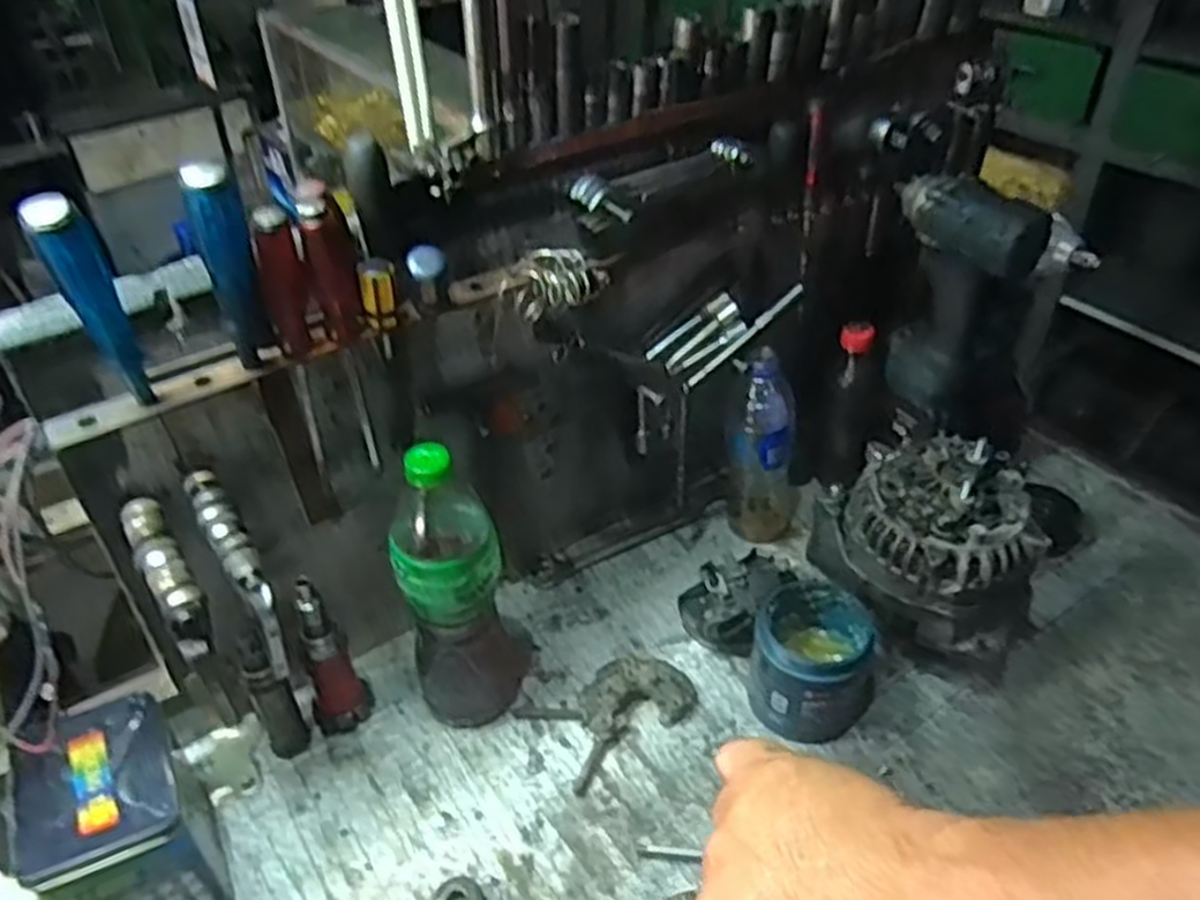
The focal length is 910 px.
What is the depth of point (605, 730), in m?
0.75
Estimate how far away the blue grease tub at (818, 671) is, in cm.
75.2
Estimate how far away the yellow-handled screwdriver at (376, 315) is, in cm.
60.1
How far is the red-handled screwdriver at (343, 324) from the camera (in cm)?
61.1
